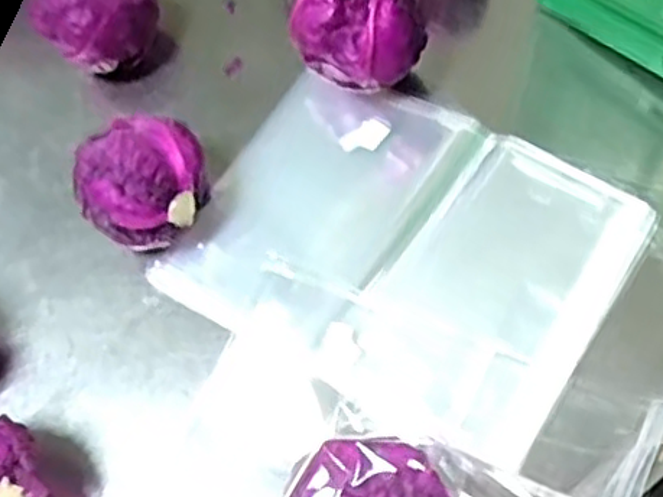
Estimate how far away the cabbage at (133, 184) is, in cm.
67.4
